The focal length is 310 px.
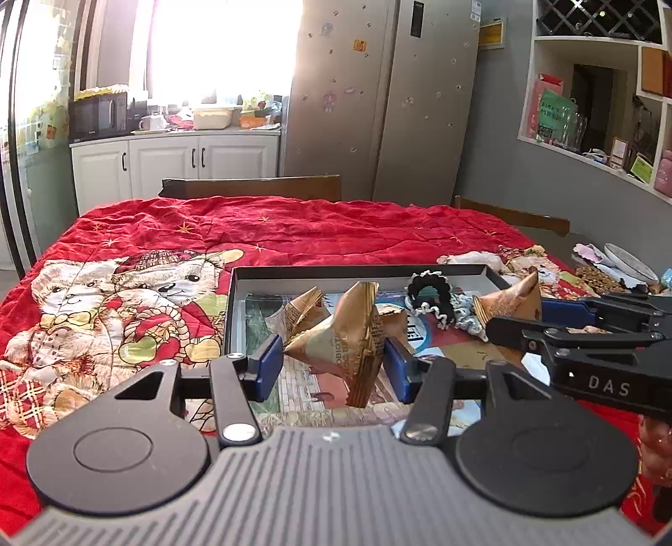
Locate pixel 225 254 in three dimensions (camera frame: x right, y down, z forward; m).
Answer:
(-0.143, -0.017, 0.402)

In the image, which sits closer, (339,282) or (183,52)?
(339,282)

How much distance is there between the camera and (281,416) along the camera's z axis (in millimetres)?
201

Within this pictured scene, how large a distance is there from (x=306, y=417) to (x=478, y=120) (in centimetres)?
166.7

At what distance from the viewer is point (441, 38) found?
1.157 metres

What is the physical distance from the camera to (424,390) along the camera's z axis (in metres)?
0.081

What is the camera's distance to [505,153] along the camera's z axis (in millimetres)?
1250

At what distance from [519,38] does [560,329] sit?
162.6cm

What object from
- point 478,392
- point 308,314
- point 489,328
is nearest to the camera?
point 478,392

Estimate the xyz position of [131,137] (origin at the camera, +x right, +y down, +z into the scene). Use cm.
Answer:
(-115.0, -74.5, 140.9)

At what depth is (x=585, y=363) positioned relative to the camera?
9.6 cm

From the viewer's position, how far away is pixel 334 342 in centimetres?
13.8

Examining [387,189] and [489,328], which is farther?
[387,189]

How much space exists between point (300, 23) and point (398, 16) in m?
0.457

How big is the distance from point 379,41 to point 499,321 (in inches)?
56.50

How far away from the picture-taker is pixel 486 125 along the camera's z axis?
1342mm

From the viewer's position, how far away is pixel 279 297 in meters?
0.321

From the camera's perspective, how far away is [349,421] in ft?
0.673

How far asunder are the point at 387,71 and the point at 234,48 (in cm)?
117.0

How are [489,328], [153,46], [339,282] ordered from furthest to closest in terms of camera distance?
[153,46], [339,282], [489,328]

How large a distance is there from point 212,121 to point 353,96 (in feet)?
2.762

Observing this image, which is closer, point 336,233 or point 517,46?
point 336,233

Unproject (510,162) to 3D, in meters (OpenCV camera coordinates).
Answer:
(0.827, -0.486, 1.223)
